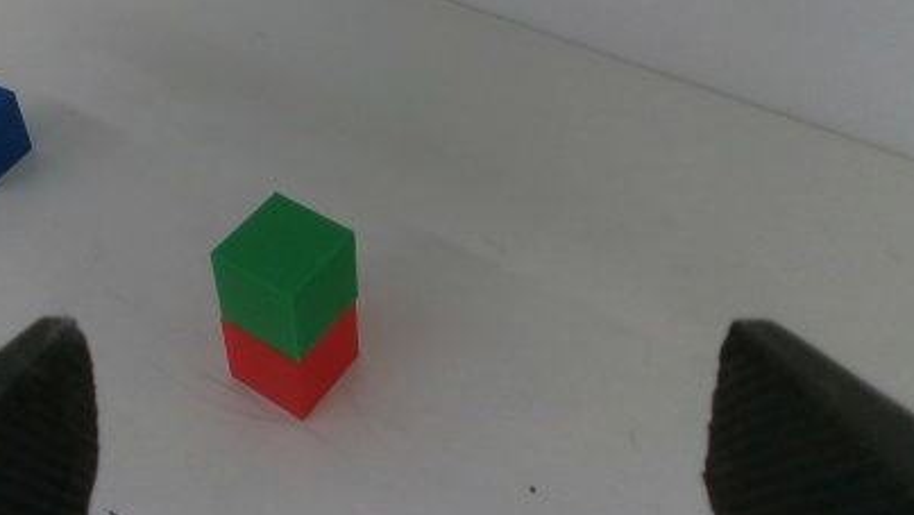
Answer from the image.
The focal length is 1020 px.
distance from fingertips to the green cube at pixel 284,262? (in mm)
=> 364
